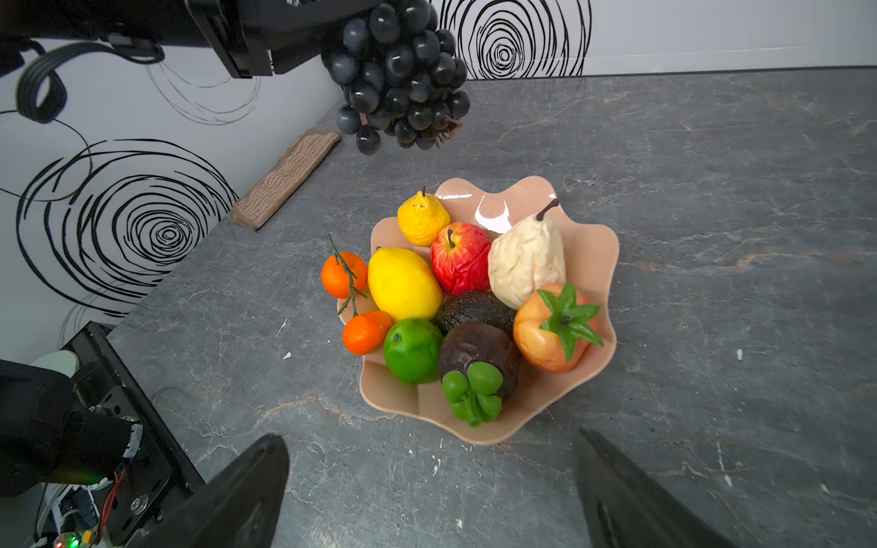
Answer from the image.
Is pulling the lime to the left in the photo a way to move it away from the green calyx? Return JSON.
=> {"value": "yes"}
Which direction word would mislead someone about where the green calyx is relative to the lime, left or right? Return JSON.
=> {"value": "left"}
